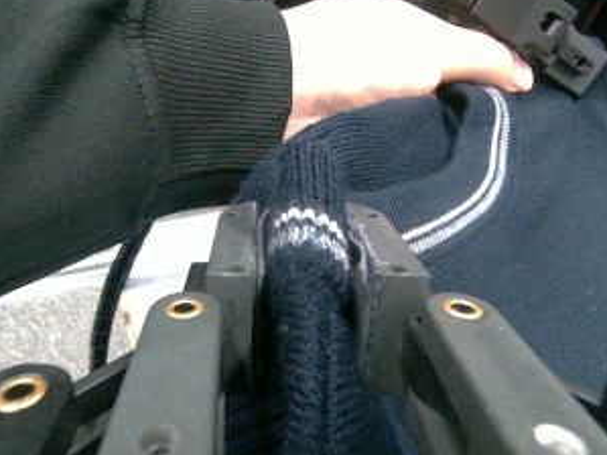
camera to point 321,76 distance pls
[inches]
~6.8 inches
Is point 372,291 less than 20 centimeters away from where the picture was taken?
yes
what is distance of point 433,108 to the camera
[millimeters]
~200 millimeters
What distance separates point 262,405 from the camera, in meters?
~0.084 meters
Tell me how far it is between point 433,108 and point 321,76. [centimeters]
~5.7 centimeters
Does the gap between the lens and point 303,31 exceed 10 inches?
no
